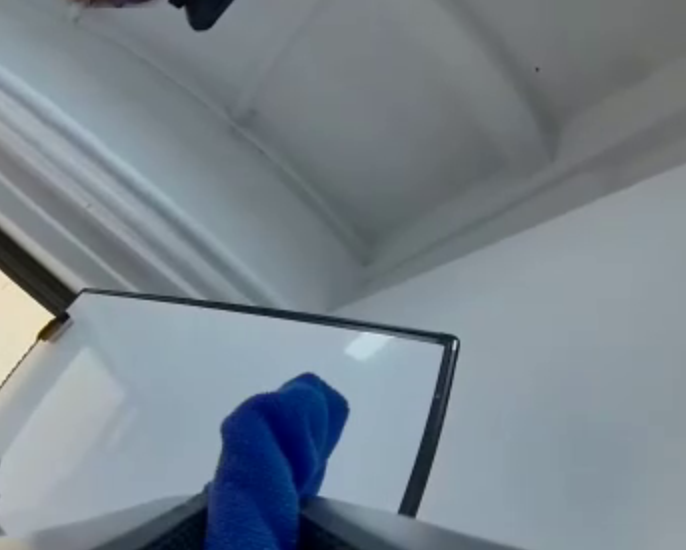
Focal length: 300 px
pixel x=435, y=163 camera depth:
195.0 cm
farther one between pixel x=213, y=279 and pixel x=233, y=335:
Pixel x=213, y=279
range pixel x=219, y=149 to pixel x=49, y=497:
197.2 cm
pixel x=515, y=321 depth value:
87.5 cm
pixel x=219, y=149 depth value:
181.5 cm
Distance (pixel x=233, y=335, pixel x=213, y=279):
60.0 cm
